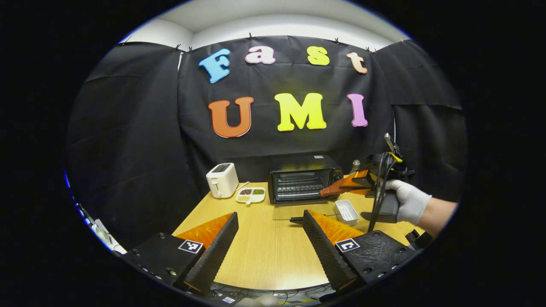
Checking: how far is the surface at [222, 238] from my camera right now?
9.0 centimetres

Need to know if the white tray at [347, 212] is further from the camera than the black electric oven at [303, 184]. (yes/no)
no

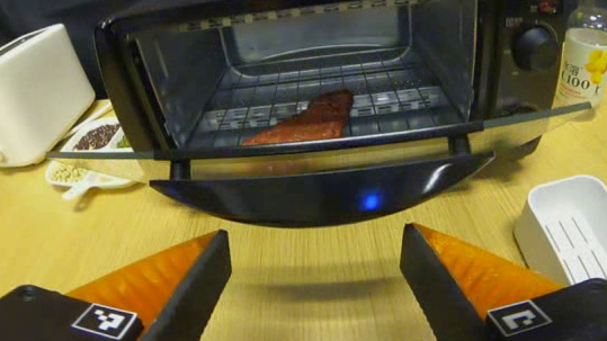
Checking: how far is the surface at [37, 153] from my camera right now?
37.3 centimetres

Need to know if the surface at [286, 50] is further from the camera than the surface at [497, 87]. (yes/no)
yes

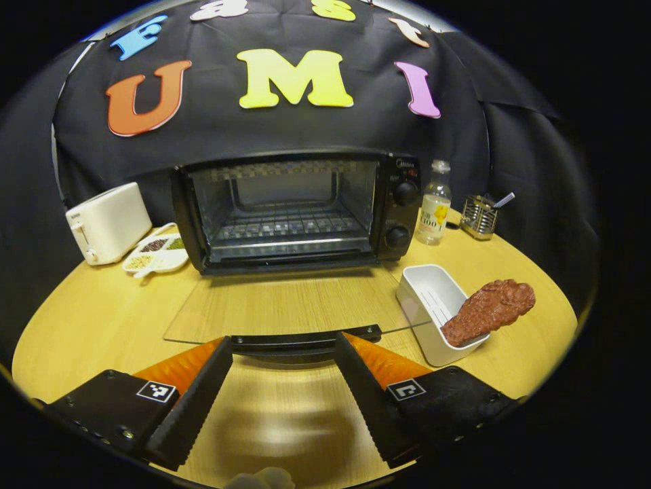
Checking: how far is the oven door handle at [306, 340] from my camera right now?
16.6 centimetres

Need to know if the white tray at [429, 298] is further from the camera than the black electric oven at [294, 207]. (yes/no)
no

